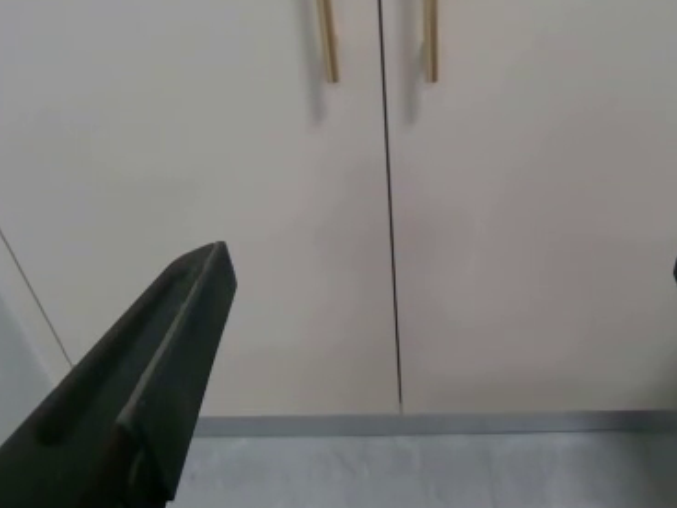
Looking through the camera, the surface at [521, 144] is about 53.9 centimeters away.
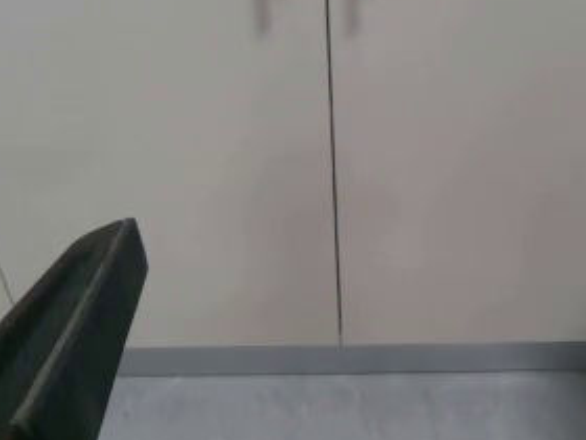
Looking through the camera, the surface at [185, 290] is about 83.7 centimeters away.
